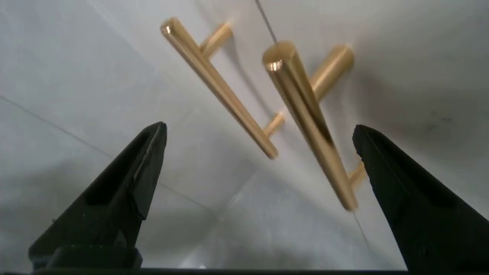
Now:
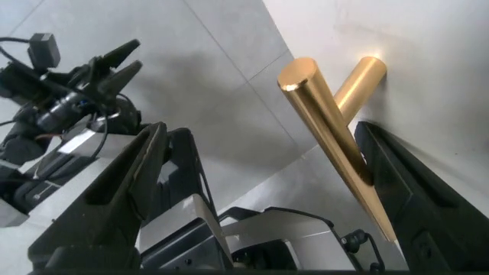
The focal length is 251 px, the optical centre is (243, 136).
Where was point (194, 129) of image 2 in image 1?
hidden
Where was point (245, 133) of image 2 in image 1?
[152, 219]
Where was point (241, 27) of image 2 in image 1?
[115, 124]
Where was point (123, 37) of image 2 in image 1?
out of view
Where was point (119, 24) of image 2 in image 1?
out of view
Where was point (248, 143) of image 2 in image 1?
[159, 228]
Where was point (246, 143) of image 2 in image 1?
[156, 228]
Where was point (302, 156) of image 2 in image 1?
[220, 218]
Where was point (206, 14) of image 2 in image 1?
[67, 121]
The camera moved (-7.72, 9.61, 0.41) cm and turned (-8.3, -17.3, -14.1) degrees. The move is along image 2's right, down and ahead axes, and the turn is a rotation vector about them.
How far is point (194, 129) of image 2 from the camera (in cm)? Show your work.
In image 1: hidden, so can't triangulate
Depth by eye ≈ 74.0 cm
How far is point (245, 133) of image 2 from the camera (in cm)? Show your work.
In image 1: (152, 219)
Lens distortion: small
Without the rotation = (152, 219) rotated by (8.3, 17.3, 14.1) degrees = (221, 163)
Shift in y = 163 - 133 = 30 px
Pixels from centre = 163 - 136 = 27 px
Depth = (focal length * move down - pixels from centre * move ahead) / shift = (251 * 9.61 - 27 * 0.41) / 30 = (2412.11 - 11.07) / 30 = 2401.04 / 30 = 80.0 cm
